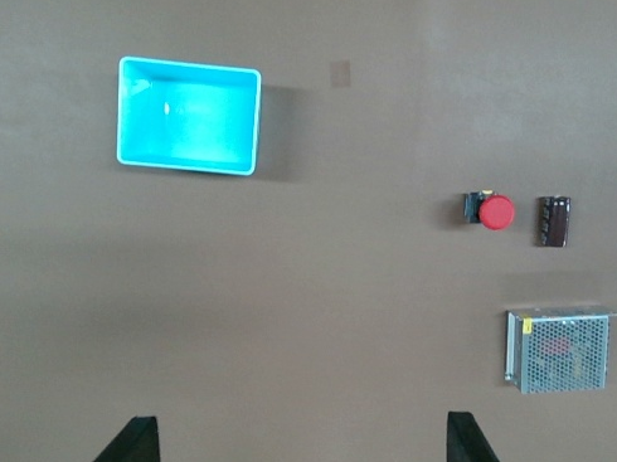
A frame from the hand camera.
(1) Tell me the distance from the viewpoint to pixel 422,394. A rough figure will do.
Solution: ~0.63 m
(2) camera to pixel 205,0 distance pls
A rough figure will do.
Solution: ~0.57 m
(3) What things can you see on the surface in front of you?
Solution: A blue bin, red push button, dark cylinder and perforated metal power supply
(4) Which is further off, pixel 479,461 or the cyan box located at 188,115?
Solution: The cyan box located at 188,115
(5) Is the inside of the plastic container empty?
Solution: Yes, there is nothing inside it.
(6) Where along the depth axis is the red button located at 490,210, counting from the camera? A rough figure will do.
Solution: ~0.52 m
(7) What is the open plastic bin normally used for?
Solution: It is normally used for holding or storing small items.
